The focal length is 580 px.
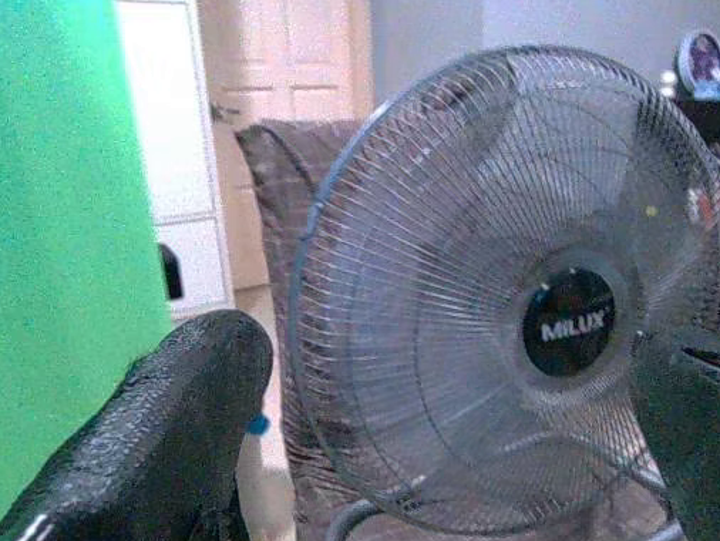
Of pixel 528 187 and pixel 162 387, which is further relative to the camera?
pixel 528 187

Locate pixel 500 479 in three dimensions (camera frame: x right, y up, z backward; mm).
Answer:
(127, -190, -514)

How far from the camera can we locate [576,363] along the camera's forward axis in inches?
19.06

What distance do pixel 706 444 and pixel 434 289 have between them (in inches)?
14.84

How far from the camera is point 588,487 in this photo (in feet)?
1.809

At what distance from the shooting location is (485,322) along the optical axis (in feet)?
1.511

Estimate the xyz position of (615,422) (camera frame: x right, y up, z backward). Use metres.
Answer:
(0.241, -0.143, -0.528)

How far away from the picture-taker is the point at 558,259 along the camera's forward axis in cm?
46.4

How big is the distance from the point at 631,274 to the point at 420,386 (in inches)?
8.01

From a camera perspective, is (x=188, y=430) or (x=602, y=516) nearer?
(x=188, y=430)

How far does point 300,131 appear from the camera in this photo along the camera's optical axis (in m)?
0.794

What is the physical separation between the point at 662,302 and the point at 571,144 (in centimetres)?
16.5

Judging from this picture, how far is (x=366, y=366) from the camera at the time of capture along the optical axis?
0.457m

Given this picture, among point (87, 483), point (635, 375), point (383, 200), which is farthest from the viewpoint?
point (383, 200)

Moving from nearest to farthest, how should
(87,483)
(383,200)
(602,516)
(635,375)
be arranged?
(87,483) < (635,375) < (383,200) < (602,516)

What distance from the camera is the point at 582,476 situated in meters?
0.545

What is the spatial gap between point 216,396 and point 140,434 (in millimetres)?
15

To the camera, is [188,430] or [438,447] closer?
[188,430]

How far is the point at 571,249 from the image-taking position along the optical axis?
1.524 ft

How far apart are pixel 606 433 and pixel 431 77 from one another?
360 millimetres

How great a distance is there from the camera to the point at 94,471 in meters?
0.062

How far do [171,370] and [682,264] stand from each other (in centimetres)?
51.4

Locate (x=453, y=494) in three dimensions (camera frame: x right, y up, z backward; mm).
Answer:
(84, -202, -509)
